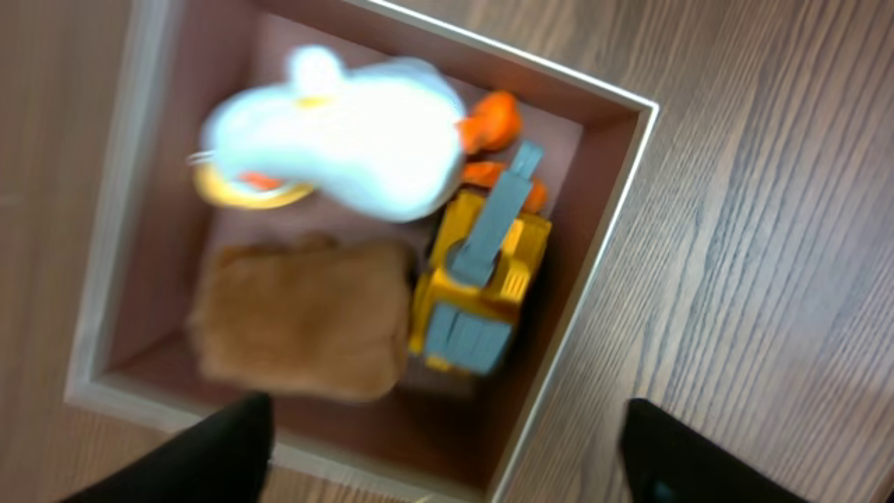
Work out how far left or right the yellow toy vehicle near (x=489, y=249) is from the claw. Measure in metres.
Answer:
0.018 m right
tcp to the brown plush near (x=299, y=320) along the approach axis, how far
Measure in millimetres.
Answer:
98 mm
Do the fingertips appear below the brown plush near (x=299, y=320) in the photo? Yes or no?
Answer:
Yes
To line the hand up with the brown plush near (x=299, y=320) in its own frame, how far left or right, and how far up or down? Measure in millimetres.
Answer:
67 mm left, then 44 mm down
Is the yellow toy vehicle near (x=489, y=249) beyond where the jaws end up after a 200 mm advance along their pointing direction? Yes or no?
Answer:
No
